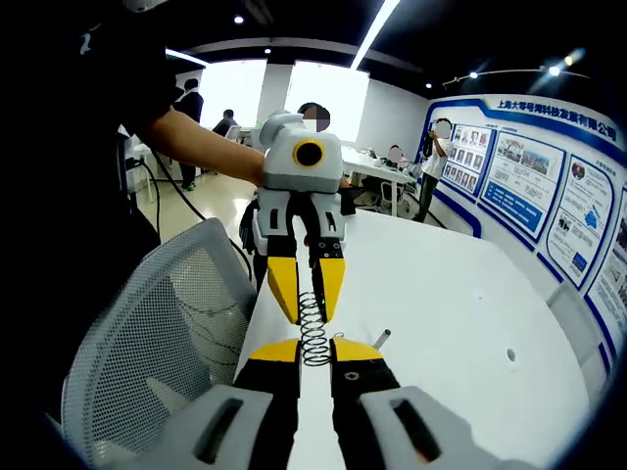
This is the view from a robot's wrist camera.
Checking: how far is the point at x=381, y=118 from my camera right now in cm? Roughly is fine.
The camera is 393 centimetres from the point at x=381, y=118.
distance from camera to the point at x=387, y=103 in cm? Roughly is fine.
Roughly 373 centimetres.
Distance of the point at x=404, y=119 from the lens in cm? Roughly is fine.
Roughly 387 centimetres from the viewpoint.
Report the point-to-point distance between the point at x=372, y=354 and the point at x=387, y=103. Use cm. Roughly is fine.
About 510 centimetres apart.
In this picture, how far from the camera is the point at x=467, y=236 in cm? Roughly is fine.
Looks like 86 centimetres.
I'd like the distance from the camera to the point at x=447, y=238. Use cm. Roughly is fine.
The camera is 77 centimetres from the point at x=447, y=238.
